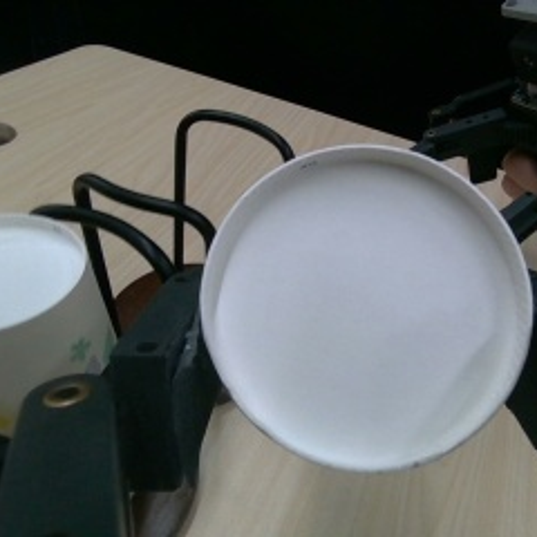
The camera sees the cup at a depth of 0.081 m.
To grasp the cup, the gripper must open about 0.053 m.
